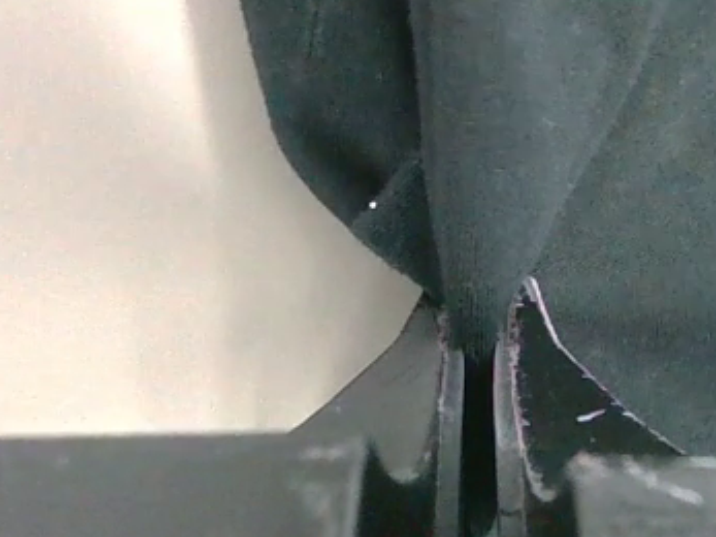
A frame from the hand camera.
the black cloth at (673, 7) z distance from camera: 5.6 inches
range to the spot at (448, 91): 5.2 inches
